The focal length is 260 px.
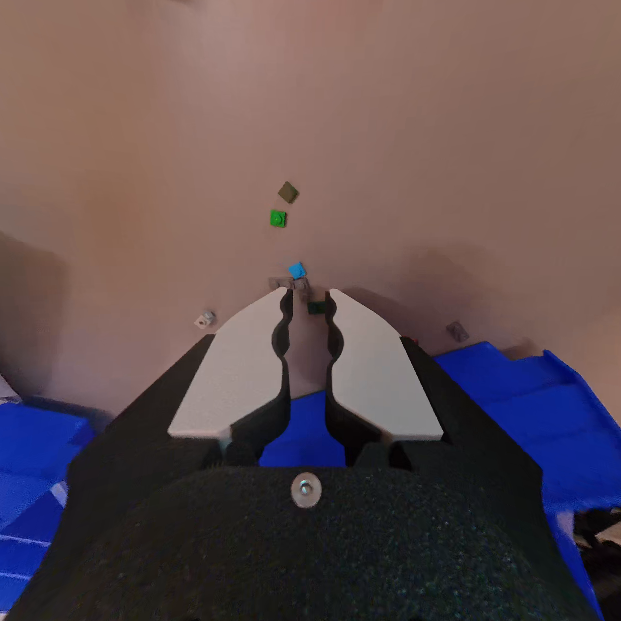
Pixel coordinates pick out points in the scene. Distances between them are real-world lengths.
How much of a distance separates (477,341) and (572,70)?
0.14 metres

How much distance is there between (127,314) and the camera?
190 mm

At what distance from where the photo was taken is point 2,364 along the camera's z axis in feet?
0.73

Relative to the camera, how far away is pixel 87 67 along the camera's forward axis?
4.76 inches

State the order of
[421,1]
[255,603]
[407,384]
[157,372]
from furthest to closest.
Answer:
[157,372] → [421,1] → [407,384] → [255,603]

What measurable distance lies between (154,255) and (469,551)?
191 mm

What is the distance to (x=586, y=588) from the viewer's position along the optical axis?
19.5cm

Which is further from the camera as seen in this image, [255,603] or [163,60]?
[163,60]

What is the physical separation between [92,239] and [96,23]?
0.342 ft

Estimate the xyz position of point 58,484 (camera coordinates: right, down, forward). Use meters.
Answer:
(-0.189, 0.131, 0.195)

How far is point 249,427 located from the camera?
0.215 ft

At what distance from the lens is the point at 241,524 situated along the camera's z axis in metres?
0.04

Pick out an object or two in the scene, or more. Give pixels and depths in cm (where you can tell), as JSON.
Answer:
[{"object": "grey plate", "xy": [295, 284]}, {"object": "olive tile", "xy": [288, 192], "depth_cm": 14.0}]

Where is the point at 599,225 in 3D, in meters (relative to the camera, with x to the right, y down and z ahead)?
(0.156, -0.046, 0.141)

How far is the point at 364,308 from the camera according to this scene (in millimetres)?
109

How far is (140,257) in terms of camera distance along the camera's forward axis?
0.17 m

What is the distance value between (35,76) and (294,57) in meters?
0.12

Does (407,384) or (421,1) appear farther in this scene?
(421,1)
